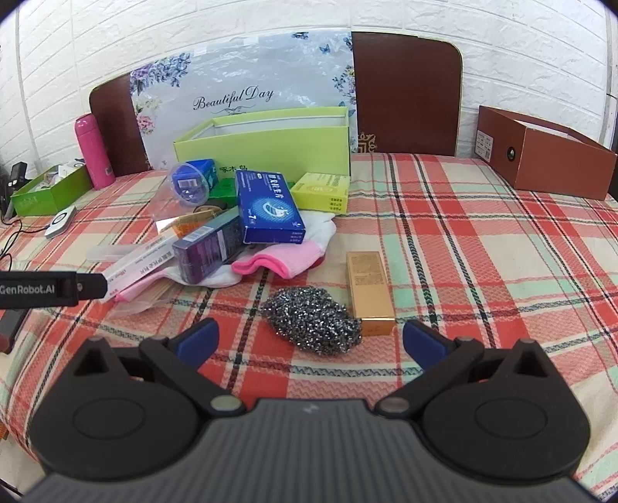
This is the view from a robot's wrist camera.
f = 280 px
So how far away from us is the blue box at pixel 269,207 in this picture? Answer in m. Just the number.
0.275
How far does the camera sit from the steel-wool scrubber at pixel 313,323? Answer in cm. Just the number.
19.5
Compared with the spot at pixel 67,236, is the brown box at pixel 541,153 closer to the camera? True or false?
true
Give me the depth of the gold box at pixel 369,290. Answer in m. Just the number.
0.231
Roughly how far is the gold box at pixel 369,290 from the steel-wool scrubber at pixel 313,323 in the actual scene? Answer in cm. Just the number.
6.1
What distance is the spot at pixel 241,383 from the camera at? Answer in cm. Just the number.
19.1
